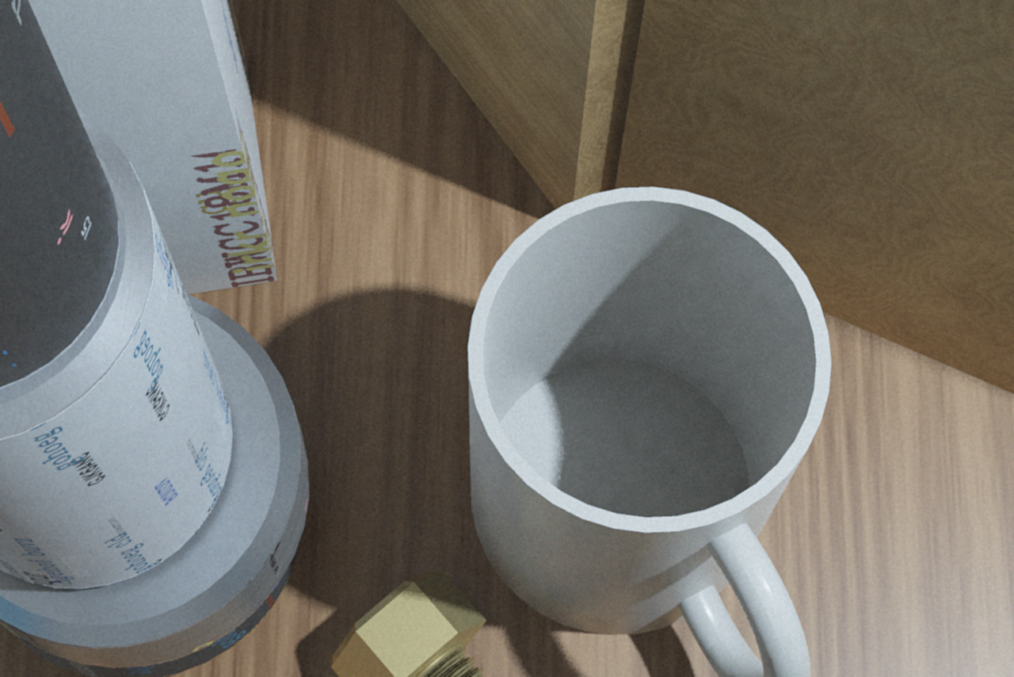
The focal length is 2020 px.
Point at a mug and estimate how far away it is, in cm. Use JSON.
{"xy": [646, 418], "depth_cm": 52.6}
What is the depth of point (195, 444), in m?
0.407
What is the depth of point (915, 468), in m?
0.527
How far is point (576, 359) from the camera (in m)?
0.526
